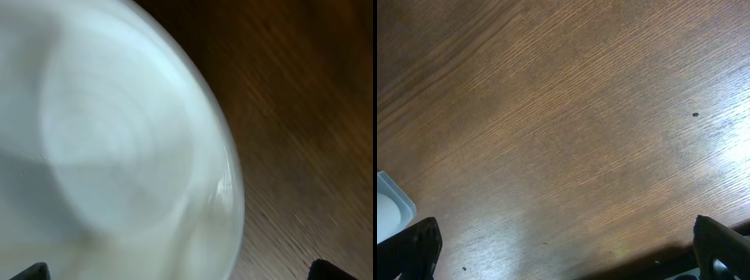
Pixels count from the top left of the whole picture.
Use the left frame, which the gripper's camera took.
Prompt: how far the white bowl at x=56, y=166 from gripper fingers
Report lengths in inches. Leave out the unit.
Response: 2.9

